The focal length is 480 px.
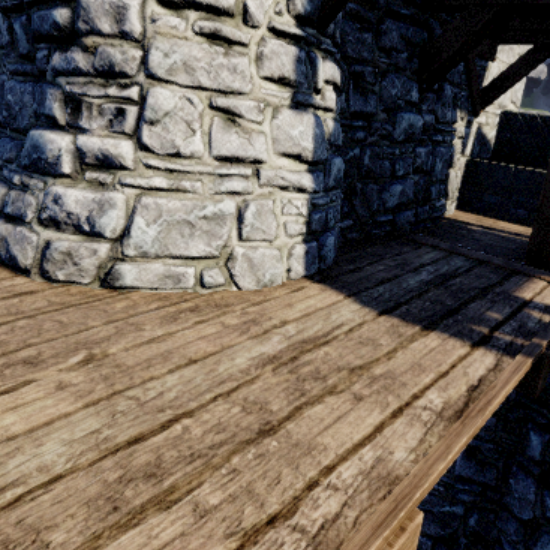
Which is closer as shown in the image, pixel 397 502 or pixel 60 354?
pixel 397 502

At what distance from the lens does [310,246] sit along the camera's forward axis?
4.88m

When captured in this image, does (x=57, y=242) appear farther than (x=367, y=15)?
No

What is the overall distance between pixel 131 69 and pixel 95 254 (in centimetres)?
148

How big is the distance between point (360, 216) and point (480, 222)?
11.0 ft

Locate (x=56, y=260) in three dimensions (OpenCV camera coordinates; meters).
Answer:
(-1.75, -0.13, 4.21)

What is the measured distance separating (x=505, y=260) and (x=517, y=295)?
3.96ft

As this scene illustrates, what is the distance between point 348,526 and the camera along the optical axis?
2.09 meters

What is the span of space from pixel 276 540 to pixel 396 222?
5.33 m

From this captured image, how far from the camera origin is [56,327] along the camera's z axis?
11.8 ft

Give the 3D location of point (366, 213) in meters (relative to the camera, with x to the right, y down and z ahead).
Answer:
(1.24, -0.82, 6.22)

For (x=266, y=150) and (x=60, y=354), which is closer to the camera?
(x=60, y=354)

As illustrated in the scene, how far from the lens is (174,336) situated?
3.56 metres

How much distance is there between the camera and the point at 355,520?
83.2 inches

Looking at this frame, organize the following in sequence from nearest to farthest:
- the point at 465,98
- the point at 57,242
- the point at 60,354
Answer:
the point at 60,354 < the point at 57,242 < the point at 465,98

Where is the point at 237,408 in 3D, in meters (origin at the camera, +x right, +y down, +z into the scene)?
(-0.19, 0.75, 2.82)

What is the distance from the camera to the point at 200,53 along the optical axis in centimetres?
380

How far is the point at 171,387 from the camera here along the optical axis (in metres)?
2.98

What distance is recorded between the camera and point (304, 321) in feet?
12.8

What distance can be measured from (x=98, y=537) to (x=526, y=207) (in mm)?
8596

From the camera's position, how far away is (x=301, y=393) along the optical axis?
2.98 m

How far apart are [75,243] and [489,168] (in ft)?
24.7

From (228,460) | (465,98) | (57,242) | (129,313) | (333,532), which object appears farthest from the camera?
(465,98)
